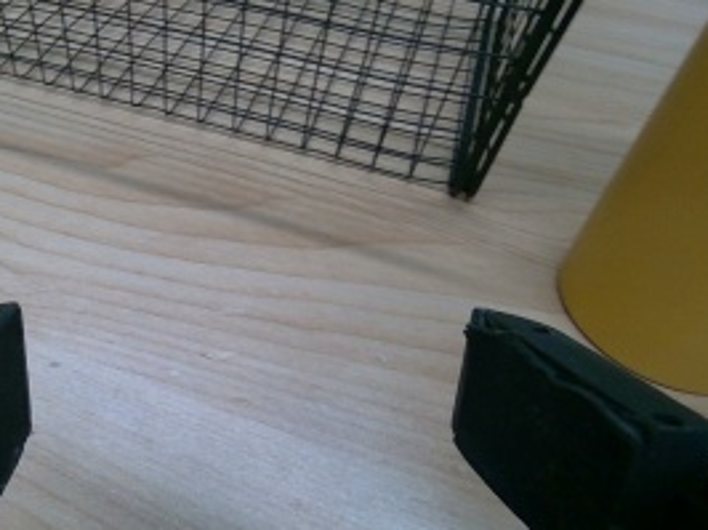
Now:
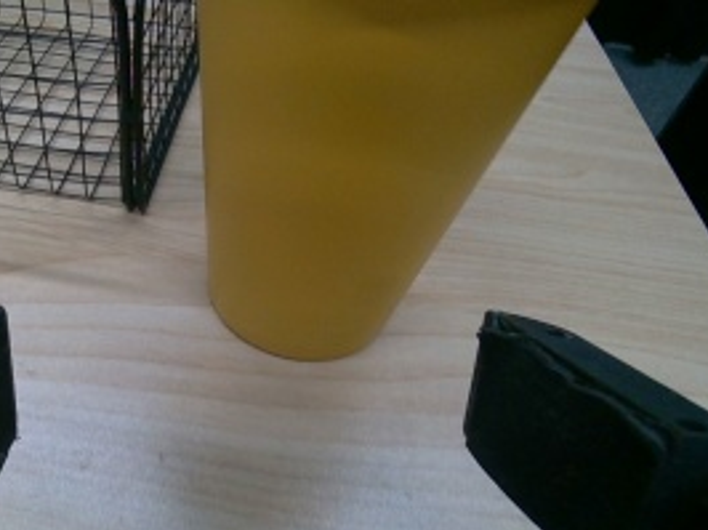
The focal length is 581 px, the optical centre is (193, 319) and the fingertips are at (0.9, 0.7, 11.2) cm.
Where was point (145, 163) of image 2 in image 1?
[477, 150]
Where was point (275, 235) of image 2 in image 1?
out of view
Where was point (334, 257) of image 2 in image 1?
out of view
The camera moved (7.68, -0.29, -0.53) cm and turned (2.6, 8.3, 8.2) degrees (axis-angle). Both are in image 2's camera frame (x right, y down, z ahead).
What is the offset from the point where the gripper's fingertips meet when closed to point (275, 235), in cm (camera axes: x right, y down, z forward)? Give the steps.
Match in image 1: out of view, so can't triangulate
Depth ≈ 13.8 cm
Right of the camera = (x − centre x) × depth / focal length = (275 − 193) × 13.8 / 581 = 1.9 cm
Down from the camera = (y − centre y) × depth / focal length = (235 − 319) × 13.8 / 581 = -2.0 cm
Offset = (right, down, depth) − fingertips = (1.9, -2.0, 13.8) − (0.9, 0.7, 11.2) = (1.0, -2.7, 2.6) cm
Between the fingers? no
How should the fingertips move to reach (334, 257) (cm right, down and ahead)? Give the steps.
Match in image 1: out of view, so can't triangulate
Depth ≈ 13.8 cm
Right of the camera = (x − centre x) × depth / focal length = (334 − 193) × 13.8 / 581 = 3.3 cm
Down from the camera = (y − centre y) × depth / focal length = (257 − 319) × 13.8 / 581 = -1.5 cm
Offset = (right, down, depth) − fingertips = (3.3, -1.5, 13.8) − (0.9, 0.7, 11.2) = (2.4, -2.2, 2.6) cm
Between the fingers? no
